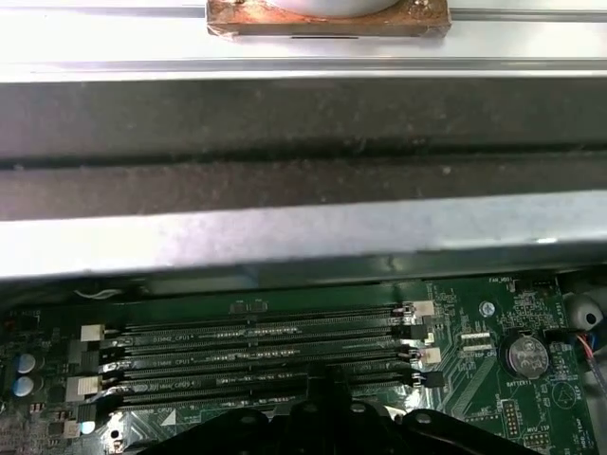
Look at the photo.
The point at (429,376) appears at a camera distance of 16 centimetres.
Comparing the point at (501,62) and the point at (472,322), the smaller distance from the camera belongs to the point at (472,322).
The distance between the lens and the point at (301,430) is 9 centimetres.
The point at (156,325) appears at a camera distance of 17 centimetres.
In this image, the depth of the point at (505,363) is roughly 18 centimetres.
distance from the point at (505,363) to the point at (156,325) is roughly 17 centimetres
